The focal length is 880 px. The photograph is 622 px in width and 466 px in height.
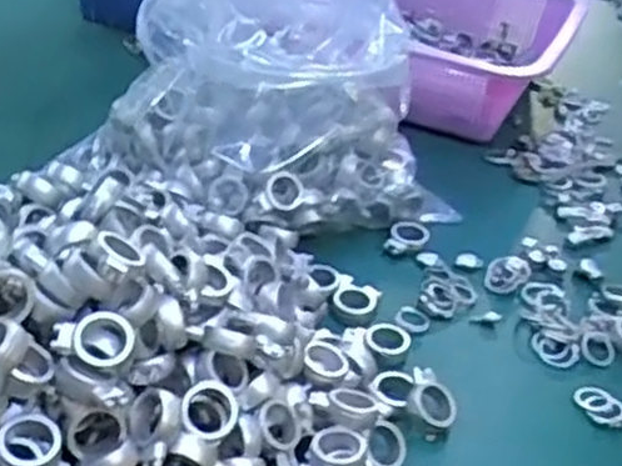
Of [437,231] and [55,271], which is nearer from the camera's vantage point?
[55,271]

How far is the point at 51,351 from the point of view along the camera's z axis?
0.368 metres

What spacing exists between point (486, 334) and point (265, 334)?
16.9 cm

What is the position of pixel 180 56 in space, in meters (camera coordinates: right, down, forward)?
(-0.078, -0.106, 0.524)

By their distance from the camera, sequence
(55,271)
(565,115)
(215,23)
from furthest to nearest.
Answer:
(565,115), (215,23), (55,271)

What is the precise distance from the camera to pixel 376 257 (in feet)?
1.953

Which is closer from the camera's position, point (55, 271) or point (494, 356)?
point (55, 271)

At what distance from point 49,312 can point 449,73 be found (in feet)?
1.292

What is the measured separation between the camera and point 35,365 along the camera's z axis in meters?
0.369

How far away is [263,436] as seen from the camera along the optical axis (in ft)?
1.368

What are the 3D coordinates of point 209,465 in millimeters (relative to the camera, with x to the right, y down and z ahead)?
(-45, 103, 389)

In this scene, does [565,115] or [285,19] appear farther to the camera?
[565,115]

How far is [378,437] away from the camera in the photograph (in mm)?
459

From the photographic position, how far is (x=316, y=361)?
469mm

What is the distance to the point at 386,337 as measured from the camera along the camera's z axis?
0.523m

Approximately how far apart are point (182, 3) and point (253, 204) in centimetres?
13.3

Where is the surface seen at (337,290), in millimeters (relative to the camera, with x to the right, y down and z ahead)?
(16, 36, 550)

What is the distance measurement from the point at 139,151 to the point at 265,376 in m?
0.215

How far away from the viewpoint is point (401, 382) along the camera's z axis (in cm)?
49.4

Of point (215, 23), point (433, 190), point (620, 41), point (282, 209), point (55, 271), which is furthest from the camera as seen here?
point (620, 41)

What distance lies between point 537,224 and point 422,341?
15.7 cm

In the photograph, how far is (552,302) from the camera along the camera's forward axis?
1.838 feet

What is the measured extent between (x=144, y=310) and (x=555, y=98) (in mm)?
504
